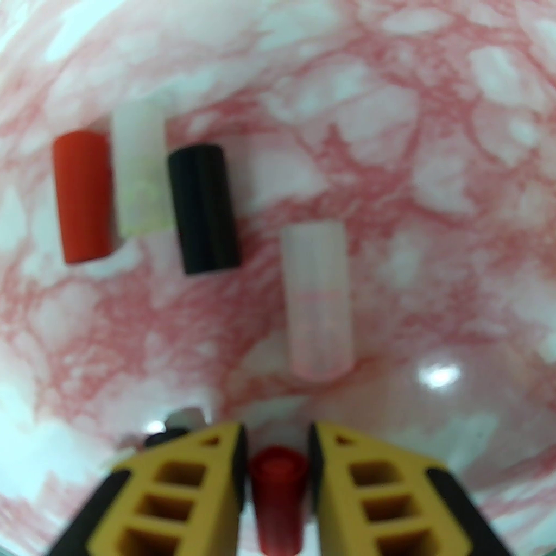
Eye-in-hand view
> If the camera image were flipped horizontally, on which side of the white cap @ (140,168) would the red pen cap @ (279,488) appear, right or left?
left
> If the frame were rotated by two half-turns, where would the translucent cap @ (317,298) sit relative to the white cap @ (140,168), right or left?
right
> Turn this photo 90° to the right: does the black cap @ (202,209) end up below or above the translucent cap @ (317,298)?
above
